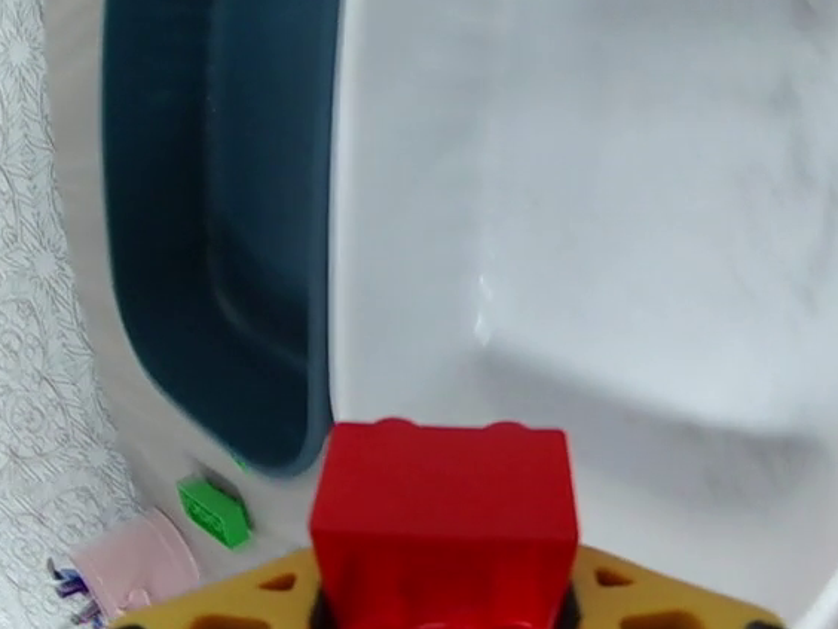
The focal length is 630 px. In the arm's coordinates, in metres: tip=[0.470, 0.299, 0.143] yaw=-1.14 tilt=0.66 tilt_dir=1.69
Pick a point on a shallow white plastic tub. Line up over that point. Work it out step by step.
Shallow white plastic tub: pixel (691, 73)
Where the gripper would land: (468, 577)
Error right in the picture: about -0.006 m (as if seen from straight overhead; perspective puts the point's pixel right of the landing spot)
Error up in the picture: about 0.078 m
Picture right, in the arm's axes = (cos(yaw), sin(yaw)) = (cos(-1.14), sin(-1.14)) = (0.418, -0.909)
Picture up, in the arm's axes = (-sin(yaw), cos(yaw)) = (0.909, 0.418)
Move = error right * picture right + error up * picture up = -0.006 * (0.418, -0.909) + 0.078 * (0.909, 0.418) = (0.068, 0.038) m
Target = tip + move = (0.470, 0.299) + (0.068, 0.038) = (0.538, 0.337) m
Length of the move = sqrt(0.068^2 + 0.038^2) = 0.078 m
Lined up before moving (within 0.02 m)? 0.078 >= 0.02, so no
